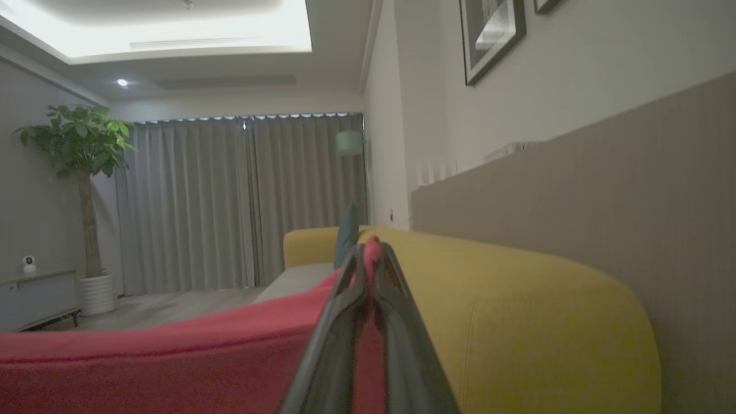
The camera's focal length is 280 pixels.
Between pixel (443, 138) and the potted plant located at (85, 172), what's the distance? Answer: 3.28m
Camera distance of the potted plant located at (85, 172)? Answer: 2.60m
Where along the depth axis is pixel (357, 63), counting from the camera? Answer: 2.94m
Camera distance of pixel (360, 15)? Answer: 2.24m
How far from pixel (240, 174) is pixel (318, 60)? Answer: 1.58m
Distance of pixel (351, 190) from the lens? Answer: 3.59m
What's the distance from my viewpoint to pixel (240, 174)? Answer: 3.41m
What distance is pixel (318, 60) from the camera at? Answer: 2.83m
